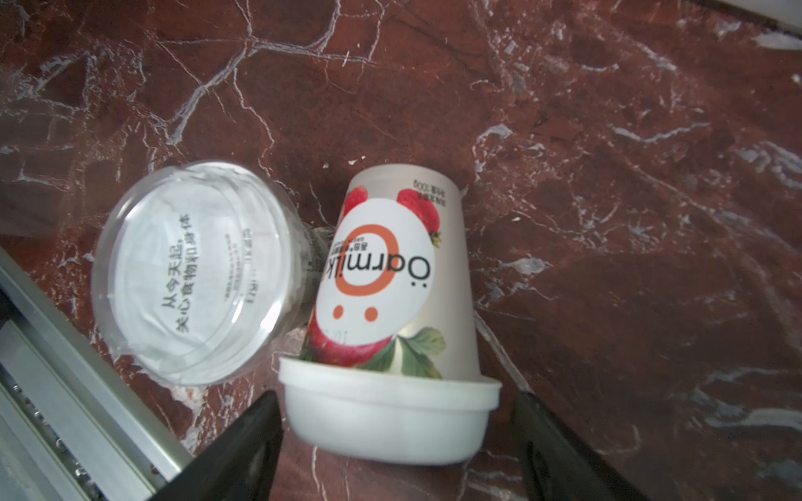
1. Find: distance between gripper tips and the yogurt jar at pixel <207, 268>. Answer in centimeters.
7.9cm
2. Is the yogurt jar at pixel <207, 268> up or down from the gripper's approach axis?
up
